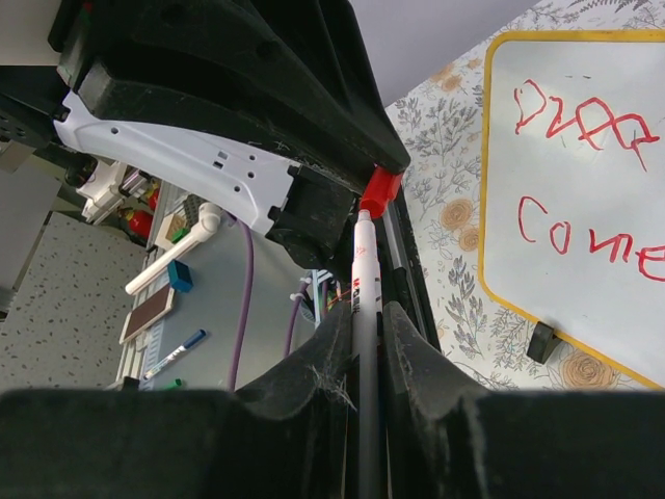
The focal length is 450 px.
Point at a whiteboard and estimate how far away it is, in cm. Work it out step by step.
Pixel: (617, 166)
Edges: (642, 32), (642, 378)
Size in the image = 378 − 32 = 346 px
Real size ≈ 21.0 cm
Depth = focal length × real size / size in the image = 450 × 21.0 / 346 = 27.3 cm
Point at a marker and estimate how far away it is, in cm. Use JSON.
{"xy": [198, 337], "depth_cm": 67.6}
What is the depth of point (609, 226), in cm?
27.7
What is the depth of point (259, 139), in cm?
18.3
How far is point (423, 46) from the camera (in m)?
0.654
